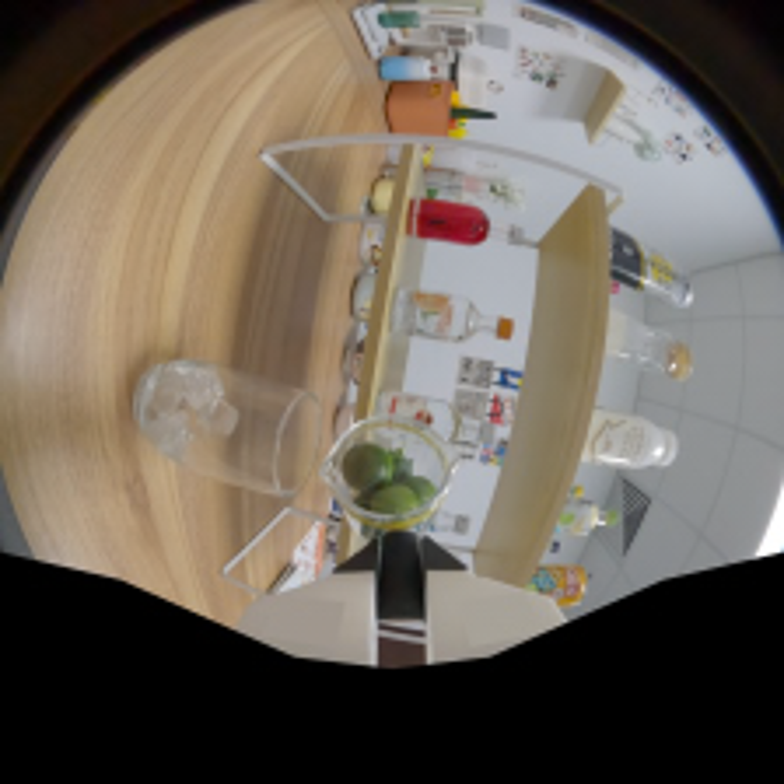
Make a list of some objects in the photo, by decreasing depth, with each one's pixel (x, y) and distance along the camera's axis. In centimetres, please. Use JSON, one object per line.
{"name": "clear glass bottle", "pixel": [442, 183], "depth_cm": 58.2}
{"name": "orange can", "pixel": [565, 582], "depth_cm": 24.0}
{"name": "clear glass bottle", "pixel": [414, 313], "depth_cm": 22.6}
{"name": "red bottle", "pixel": [428, 218], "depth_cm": 22.1}
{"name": "white bottle", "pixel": [614, 439], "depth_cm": 21.0}

